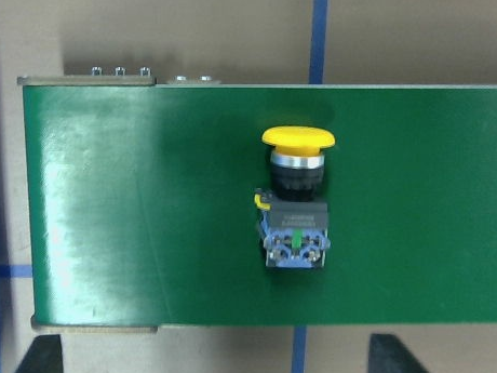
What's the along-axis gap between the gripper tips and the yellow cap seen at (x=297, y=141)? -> Approximately 0.141 m.
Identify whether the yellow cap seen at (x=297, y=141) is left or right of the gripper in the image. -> My answer: right.
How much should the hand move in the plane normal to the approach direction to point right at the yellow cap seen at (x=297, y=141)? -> It's 0.056 m to the right and 0.056 m up in the gripper's frame.
